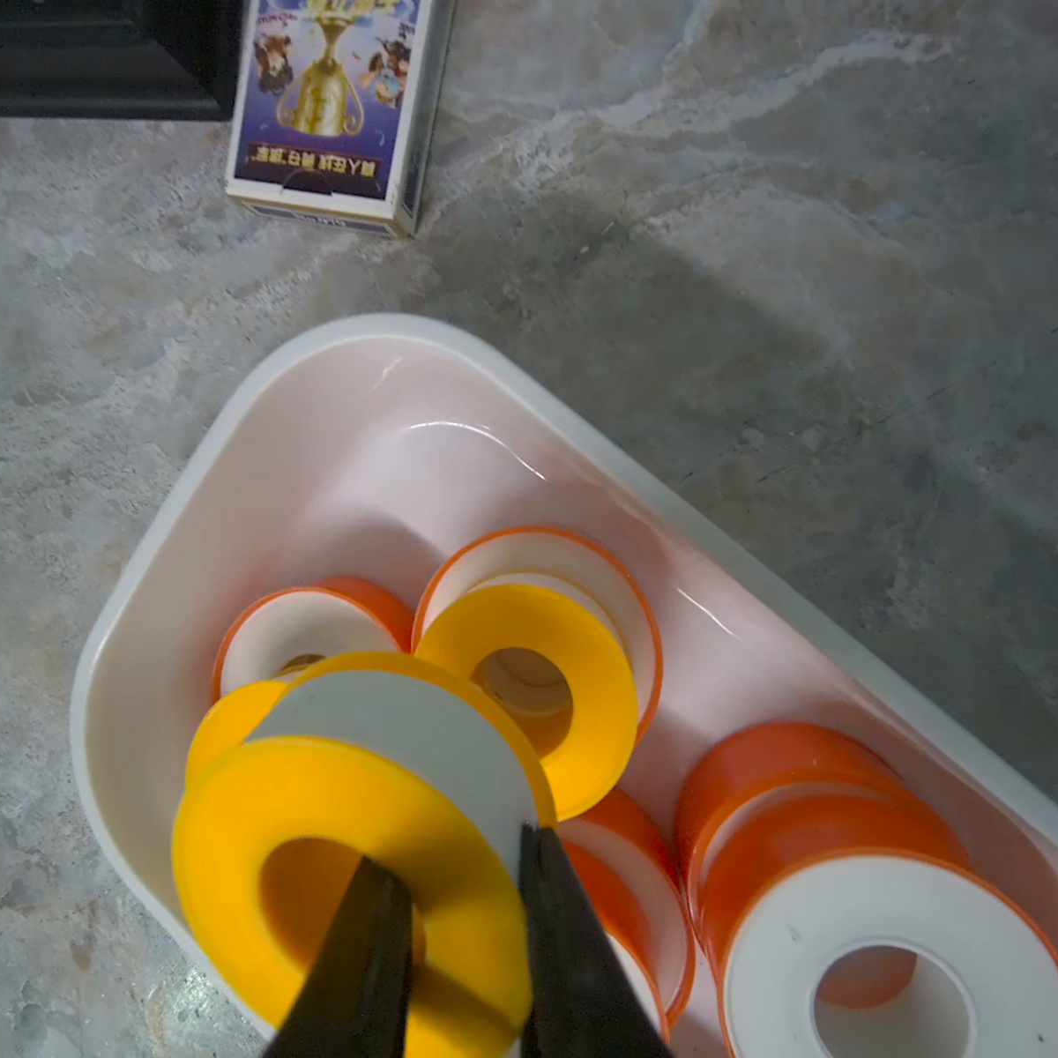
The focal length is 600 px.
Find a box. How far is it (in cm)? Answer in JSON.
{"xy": [342, 63], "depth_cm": 18.1}
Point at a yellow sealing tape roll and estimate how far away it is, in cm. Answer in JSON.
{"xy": [512, 614], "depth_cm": 13.8}
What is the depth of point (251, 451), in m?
0.157
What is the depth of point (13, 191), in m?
0.227
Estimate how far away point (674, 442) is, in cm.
18.2
